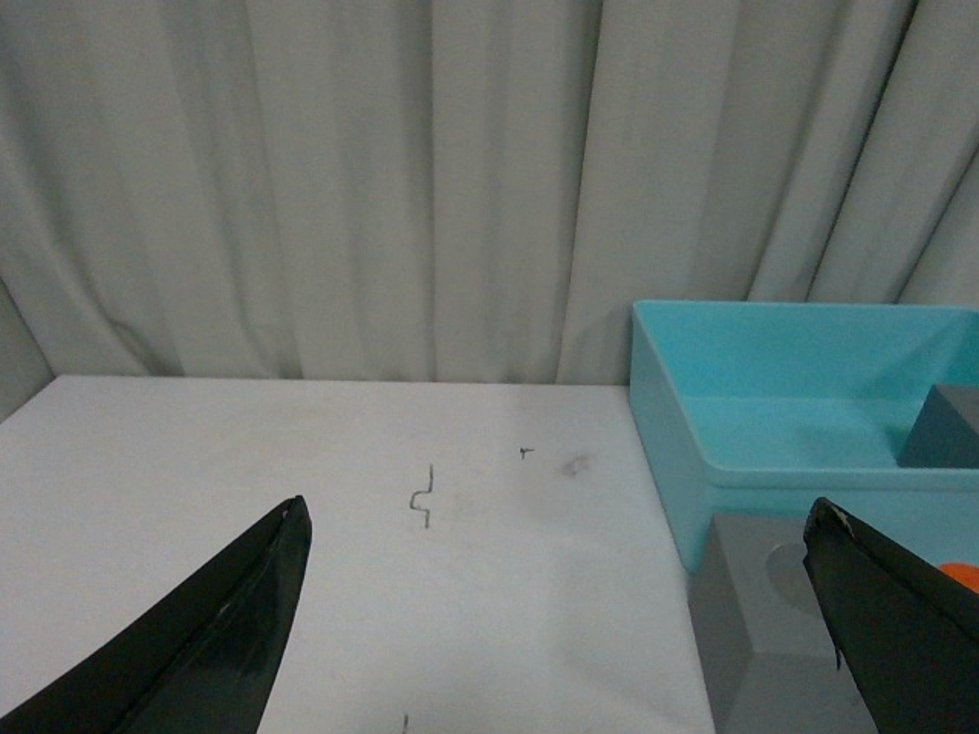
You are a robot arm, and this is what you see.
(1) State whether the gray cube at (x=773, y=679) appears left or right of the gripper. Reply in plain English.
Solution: To center on the gray cube at (x=773, y=679), the arm must translate right.
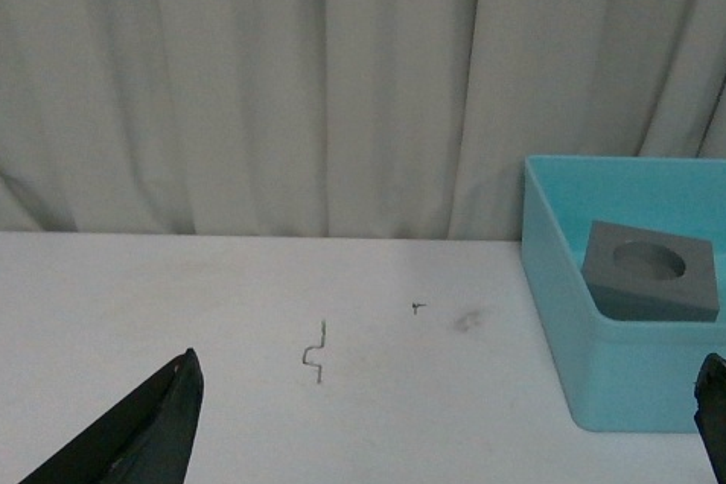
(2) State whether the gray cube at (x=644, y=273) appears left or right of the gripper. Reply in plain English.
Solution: To center on the gray cube at (x=644, y=273), the arm must translate right.
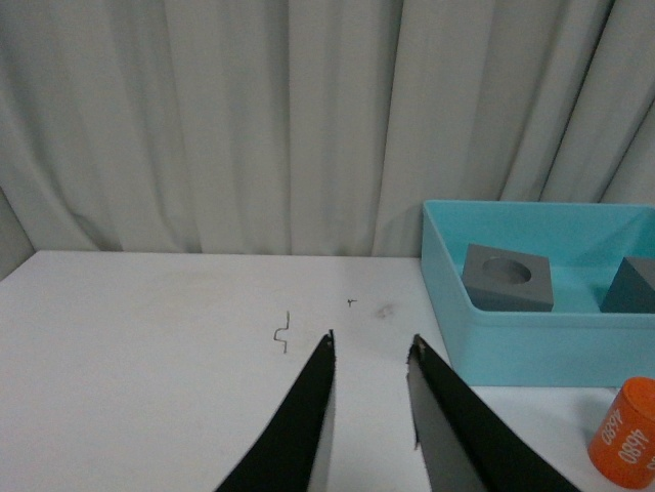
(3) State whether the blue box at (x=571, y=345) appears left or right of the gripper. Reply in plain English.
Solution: To center on the blue box at (x=571, y=345), the arm must translate right.
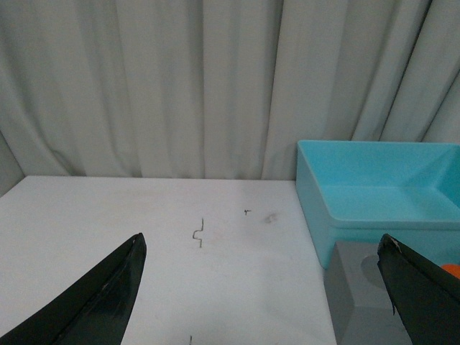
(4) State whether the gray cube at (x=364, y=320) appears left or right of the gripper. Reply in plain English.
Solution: To center on the gray cube at (x=364, y=320), the arm must translate right.
